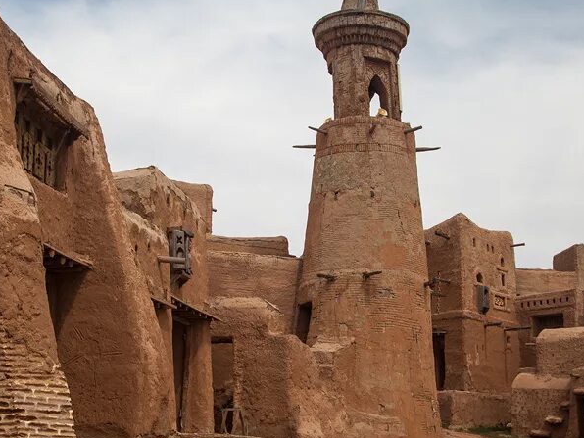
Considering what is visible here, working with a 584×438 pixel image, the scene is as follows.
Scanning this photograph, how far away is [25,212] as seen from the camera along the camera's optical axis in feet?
34.2

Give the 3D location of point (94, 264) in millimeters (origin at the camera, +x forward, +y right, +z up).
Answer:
(13446, -2731, -623)

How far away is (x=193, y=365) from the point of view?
1871cm

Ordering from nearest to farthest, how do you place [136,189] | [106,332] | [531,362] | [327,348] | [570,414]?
1. [106,332]
2. [136,189]
3. [327,348]
4. [570,414]
5. [531,362]

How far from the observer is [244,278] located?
25883mm

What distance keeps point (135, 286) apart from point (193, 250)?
19.8 ft

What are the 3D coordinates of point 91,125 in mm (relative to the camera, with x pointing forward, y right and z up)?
(14593, -2995, 1391)

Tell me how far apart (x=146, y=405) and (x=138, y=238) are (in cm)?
354

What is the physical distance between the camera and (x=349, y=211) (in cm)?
2451

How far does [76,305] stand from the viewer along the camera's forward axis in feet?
43.8

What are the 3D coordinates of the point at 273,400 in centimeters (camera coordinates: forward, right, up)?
(1936, -36, -360)

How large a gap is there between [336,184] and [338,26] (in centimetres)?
462

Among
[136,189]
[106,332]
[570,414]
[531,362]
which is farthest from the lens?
[531,362]

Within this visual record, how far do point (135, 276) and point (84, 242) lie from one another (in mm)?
883

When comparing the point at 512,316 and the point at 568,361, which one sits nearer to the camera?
the point at 568,361

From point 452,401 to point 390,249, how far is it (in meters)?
8.40

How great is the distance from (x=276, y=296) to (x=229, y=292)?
4.09 ft

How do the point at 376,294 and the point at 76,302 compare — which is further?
the point at 376,294

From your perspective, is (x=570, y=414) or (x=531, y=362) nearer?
(x=570, y=414)

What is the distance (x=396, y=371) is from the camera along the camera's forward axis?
2312 cm

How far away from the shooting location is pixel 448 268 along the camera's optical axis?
33935 millimetres

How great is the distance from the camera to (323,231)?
24.7 m

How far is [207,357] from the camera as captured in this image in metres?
19.0
